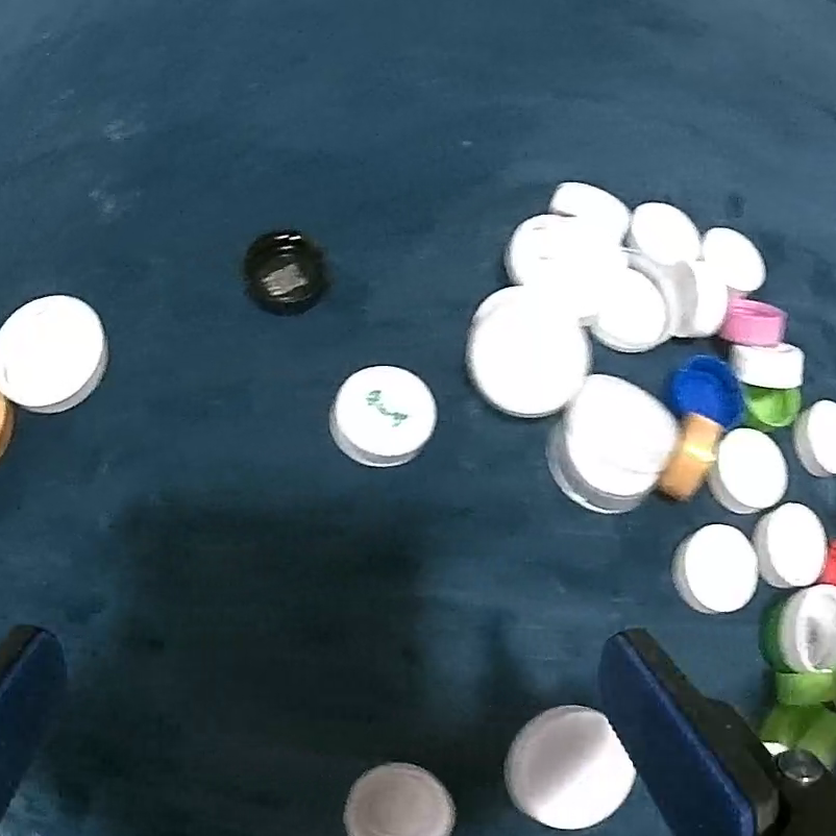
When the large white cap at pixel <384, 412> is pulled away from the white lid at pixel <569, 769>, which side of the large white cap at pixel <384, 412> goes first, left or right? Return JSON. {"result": "left"}
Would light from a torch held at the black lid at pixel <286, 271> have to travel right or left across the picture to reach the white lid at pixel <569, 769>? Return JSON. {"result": "right"}
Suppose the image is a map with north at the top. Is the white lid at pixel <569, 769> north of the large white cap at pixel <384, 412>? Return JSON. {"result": "no"}
